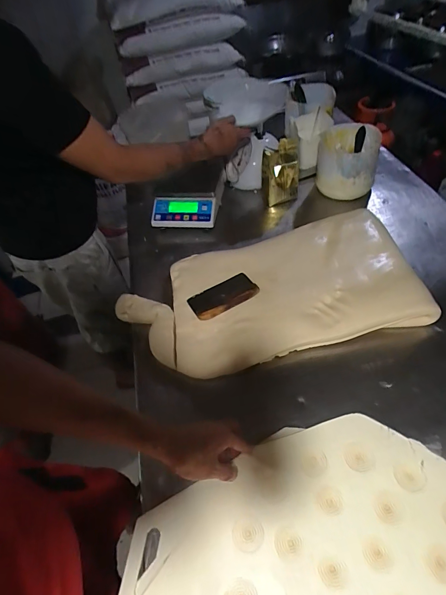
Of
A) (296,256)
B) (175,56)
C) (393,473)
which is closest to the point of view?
(393,473)

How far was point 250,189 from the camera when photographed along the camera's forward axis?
3.557ft

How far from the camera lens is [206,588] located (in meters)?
0.460

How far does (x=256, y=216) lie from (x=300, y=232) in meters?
0.161

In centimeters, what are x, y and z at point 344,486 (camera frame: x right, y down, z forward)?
(18.1, 28.1, 51.7)

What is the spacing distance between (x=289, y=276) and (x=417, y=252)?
0.337 meters

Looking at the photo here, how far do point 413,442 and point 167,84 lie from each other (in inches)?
89.38

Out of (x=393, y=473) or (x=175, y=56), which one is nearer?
(x=393, y=473)

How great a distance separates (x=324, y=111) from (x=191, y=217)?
589 mm

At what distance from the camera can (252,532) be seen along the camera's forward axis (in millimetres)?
492

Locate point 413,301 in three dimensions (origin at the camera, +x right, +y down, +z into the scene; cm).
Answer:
(37.5, 0.8, 68.5)

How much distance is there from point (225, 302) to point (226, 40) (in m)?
2.008

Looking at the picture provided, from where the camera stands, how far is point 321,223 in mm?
896

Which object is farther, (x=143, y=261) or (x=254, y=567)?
(x=143, y=261)

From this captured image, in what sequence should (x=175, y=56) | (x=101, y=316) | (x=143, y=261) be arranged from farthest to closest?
1. (x=175, y=56)
2. (x=101, y=316)
3. (x=143, y=261)

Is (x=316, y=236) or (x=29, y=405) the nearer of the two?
(x=29, y=405)

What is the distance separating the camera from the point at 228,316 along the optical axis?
722 millimetres

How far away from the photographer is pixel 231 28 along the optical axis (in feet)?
6.473

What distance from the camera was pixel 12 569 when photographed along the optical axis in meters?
0.290

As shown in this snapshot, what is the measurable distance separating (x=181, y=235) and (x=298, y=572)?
77.7cm

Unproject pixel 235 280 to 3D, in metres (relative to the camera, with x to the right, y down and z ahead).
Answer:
(0.028, -0.038, 0.779)

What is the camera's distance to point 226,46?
6.951 ft

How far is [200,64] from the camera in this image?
2.136 m
